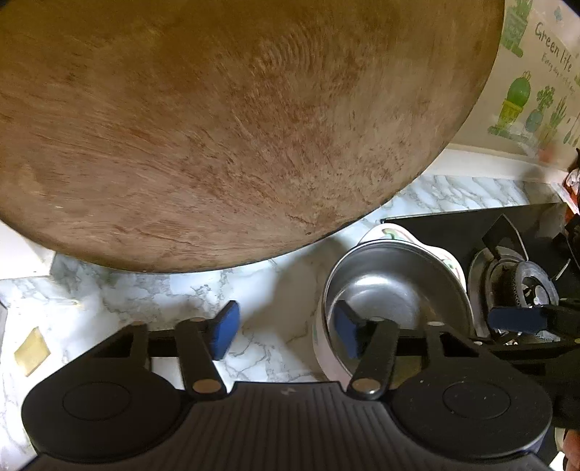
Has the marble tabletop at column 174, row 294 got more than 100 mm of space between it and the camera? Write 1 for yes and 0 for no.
1
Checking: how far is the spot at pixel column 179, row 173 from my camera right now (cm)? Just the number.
15.2
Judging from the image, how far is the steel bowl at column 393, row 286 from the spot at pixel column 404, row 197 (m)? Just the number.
0.195
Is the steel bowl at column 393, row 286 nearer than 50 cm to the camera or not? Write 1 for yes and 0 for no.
1
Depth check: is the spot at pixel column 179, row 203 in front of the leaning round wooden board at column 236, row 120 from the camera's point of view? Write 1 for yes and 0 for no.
0
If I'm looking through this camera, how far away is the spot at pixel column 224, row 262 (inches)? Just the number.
9.9
